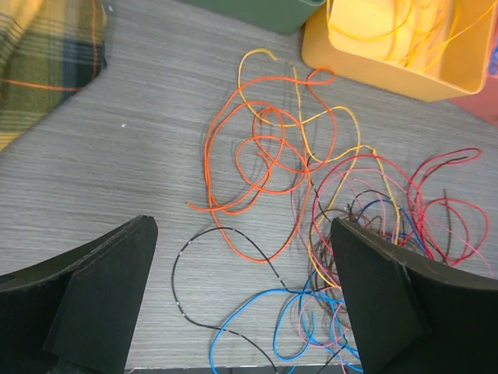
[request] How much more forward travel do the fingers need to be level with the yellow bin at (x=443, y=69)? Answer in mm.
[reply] Something like 248 mm.
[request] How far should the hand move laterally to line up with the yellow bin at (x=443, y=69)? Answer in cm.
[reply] It's 23.2 cm to the right.
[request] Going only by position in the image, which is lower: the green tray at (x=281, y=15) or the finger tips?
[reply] The finger tips are lower in the image.
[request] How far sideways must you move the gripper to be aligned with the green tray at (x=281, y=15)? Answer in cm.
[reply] From here, 3.4 cm to the right.
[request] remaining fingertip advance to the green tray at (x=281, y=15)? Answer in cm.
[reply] Roughly 21.6 cm.
